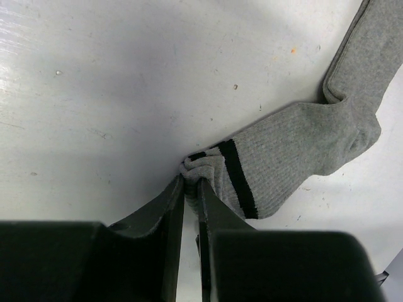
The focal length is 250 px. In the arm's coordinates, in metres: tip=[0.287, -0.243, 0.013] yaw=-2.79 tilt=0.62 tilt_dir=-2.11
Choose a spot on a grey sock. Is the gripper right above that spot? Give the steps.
Grey sock: pixel (296, 151)
Going straight down, the gripper lands at: (190, 180)
Gap right in the picture ≈ 0.085 m
Gap up in the picture ≈ 0.002 m
Picture right, in the arm's axes = (cos(yaw), sin(yaw)) = (cos(-2.79), sin(-2.79)) = (-0.939, -0.344)
Picture up, in the arm's axes = (-sin(yaw), cos(yaw)) = (0.344, -0.939)
Move = gap right * picture right + gap up * picture up = 0.085 * (-0.939, -0.344) + 0.002 * (0.344, -0.939) = (-0.079, -0.031) m
Target = tip + move = (0.287, -0.243) + (-0.079, -0.031) = (0.208, -0.274) m
Length of the move = sqrt((-0.079)^2 + (-0.031)^2) = 0.085 m
Lined up (within 0.02 m)? 0.085 >= 0.02, so no
